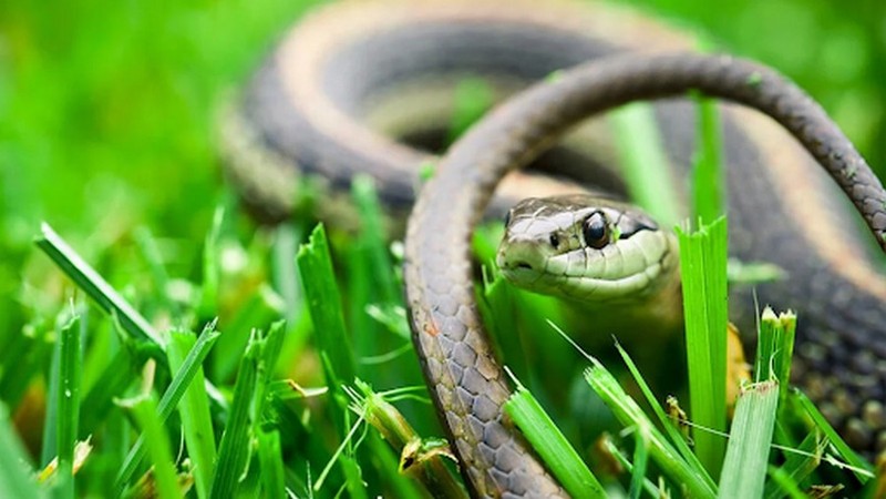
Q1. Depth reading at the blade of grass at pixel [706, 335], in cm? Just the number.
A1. 18.0

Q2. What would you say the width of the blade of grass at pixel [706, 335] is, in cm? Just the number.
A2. 0.4

